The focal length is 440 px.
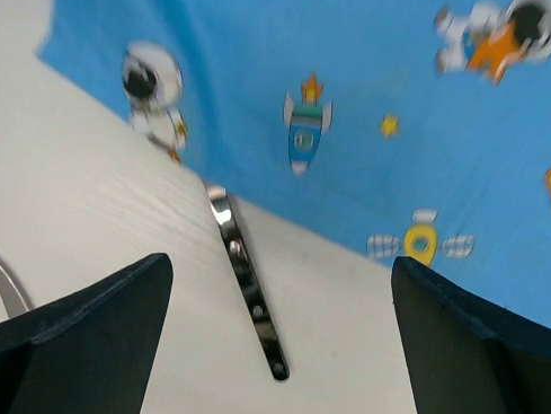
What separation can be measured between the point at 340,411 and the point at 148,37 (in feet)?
0.903

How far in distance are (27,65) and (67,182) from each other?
2.67 inches

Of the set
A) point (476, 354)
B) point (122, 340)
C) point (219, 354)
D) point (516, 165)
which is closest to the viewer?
point (476, 354)

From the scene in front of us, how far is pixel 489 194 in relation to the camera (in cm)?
27.1

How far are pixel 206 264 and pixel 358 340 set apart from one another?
115mm

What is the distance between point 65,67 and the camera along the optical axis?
25.1 cm

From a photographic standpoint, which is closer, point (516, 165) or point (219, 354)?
point (516, 165)

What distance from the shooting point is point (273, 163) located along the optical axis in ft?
0.872

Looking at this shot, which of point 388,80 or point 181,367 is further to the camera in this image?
point 181,367

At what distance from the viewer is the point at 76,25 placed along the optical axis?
0.245 m

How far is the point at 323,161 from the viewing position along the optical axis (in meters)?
0.265

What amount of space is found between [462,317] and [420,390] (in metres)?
0.037

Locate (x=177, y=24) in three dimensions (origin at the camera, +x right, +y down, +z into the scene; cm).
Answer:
(-5.4, -10.0, 24.5)

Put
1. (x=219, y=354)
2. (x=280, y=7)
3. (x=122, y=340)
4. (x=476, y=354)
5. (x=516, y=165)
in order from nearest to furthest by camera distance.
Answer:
(x=476, y=354) < (x=122, y=340) < (x=280, y=7) < (x=516, y=165) < (x=219, y=354)

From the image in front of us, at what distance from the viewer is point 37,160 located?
0.267 meters

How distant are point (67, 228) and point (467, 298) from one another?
0.815ft

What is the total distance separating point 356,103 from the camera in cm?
25.7

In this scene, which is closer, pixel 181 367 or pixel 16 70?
pixel 16 70

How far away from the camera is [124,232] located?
278 mm

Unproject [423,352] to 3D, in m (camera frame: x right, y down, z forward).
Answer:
(0.038, 0.037, 0.110)

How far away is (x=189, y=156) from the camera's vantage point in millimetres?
264

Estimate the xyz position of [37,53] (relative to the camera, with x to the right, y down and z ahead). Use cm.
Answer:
(-13.2, -8.5, 25.1)

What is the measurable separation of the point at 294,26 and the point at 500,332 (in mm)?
210
